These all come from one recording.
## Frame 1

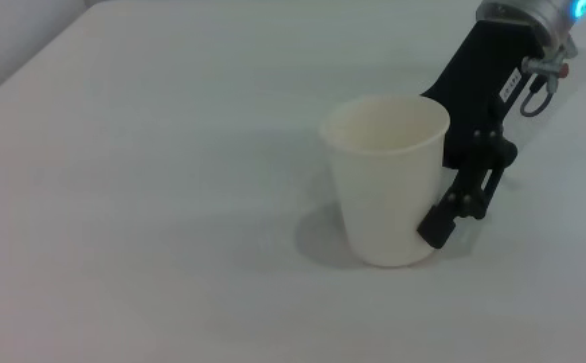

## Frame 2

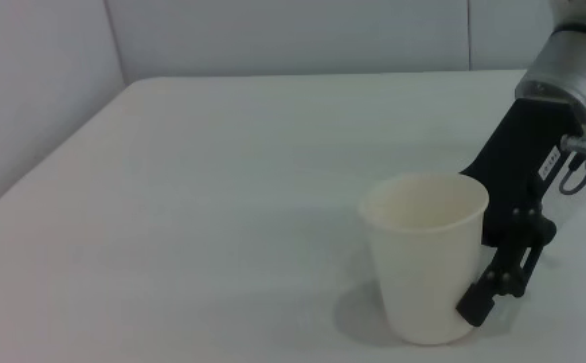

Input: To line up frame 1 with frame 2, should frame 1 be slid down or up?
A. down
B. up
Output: A
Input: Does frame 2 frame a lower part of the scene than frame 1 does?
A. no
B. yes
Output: A
